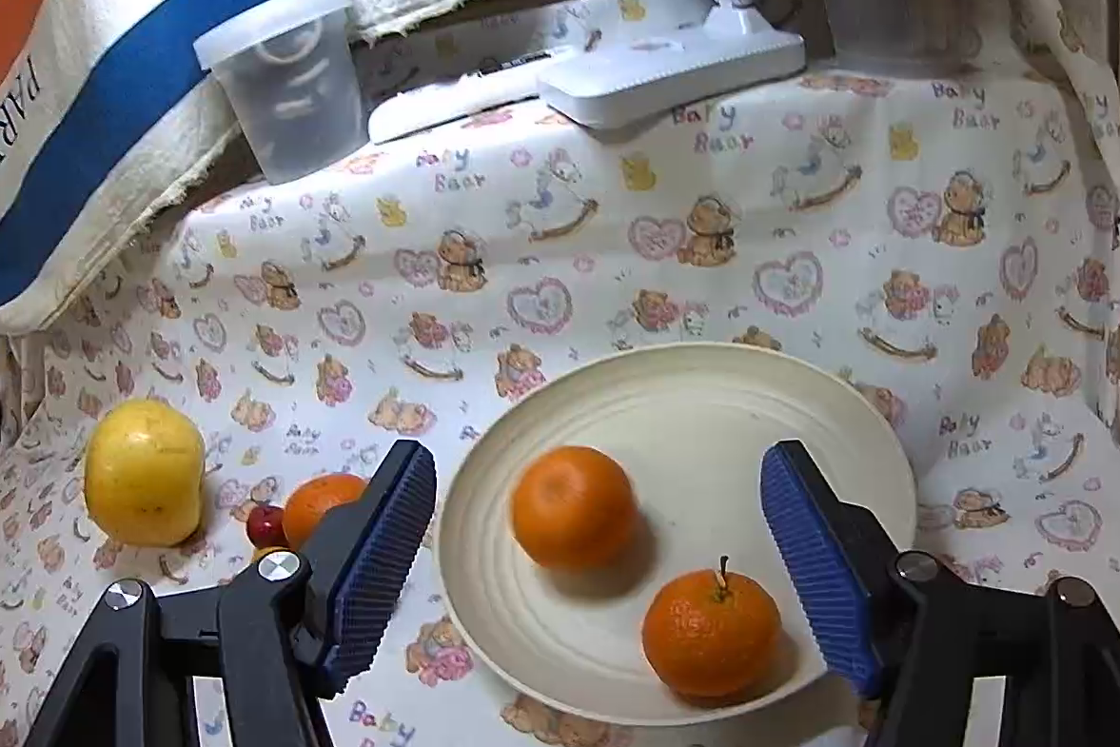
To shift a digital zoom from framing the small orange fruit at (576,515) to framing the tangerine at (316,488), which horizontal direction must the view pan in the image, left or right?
left
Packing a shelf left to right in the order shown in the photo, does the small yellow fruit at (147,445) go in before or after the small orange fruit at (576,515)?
before
